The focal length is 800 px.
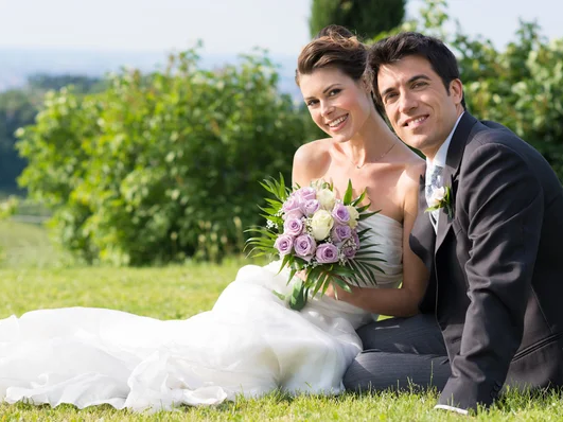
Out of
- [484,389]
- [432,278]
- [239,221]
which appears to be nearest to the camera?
[484,389]

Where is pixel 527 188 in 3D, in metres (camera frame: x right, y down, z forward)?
(1.00, -0.09, 3.29)

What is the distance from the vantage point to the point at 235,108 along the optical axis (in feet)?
33.5

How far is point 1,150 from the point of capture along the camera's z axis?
32919 mm

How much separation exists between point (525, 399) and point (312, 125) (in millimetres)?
6974

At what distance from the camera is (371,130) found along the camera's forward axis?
15.3ft

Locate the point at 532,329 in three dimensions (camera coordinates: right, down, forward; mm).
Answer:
(1106, 520, 3554)

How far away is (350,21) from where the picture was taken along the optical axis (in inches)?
463

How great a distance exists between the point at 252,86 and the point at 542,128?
11.9 feet

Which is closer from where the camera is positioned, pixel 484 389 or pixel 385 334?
pixel 484 389

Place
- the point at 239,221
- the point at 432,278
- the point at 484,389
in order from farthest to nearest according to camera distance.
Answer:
1. the point at 239,221
2. the point at 432,278
3. the point at 484,389

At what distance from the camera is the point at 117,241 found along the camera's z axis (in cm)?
1030

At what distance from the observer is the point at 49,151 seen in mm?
11468

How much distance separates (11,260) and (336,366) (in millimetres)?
8706

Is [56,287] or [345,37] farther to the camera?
[56,287]

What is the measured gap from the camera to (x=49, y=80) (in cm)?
3945

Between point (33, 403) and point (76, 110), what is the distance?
8.03 metres

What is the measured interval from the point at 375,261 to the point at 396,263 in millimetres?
127

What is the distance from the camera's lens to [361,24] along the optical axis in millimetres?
11645

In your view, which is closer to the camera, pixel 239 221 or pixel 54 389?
pixel 54 389

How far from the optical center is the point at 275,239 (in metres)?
4.39

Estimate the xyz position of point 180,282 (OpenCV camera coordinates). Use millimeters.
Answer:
(-1020, 724, 8139)

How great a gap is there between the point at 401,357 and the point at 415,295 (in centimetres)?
40
